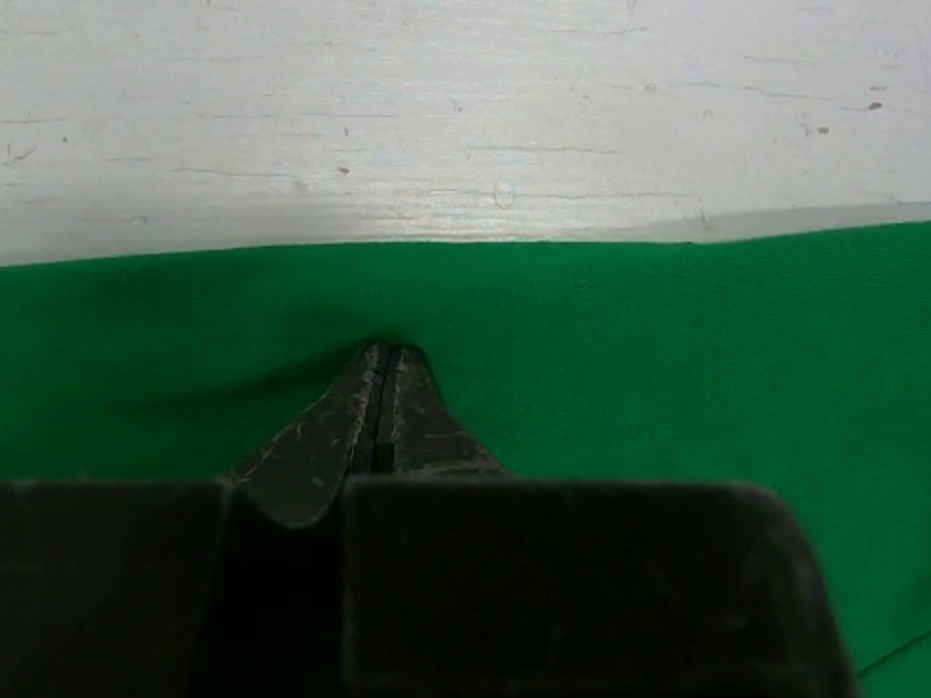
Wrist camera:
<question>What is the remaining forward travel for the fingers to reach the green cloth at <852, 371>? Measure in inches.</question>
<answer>0.3</answer>
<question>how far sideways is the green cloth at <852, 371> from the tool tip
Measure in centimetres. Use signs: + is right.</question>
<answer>+10.2</answer>
